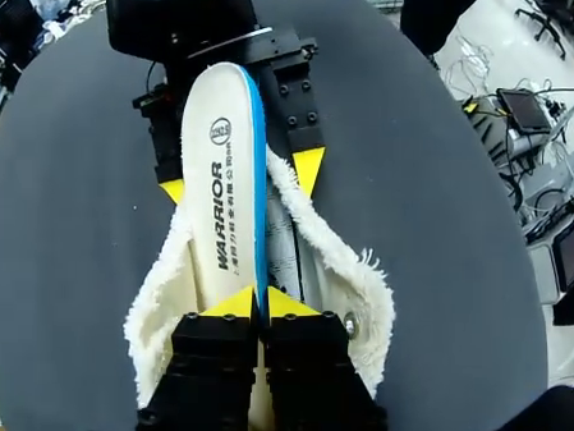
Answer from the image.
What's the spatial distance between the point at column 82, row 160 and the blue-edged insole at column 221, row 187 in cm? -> The distance of the point at column 82, row 160 from the blue-edged insole at column 221, row 187 is about 22.1 centimeters.
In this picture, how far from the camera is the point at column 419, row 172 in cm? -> The estimated depth of the point at column 419, row 172 from the camera is 19.1 centimeters.
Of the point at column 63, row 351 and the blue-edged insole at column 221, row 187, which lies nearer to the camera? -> Of the two, the point at column 63, row 351 and the blue-edged insole at column 221, row 187, the one nearest the camera is the blue-edged insole at column 221, row 187.
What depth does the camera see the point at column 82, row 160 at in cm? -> Looking through the camera, the point at column 82, row 160 is about 22.2 centimeters away.
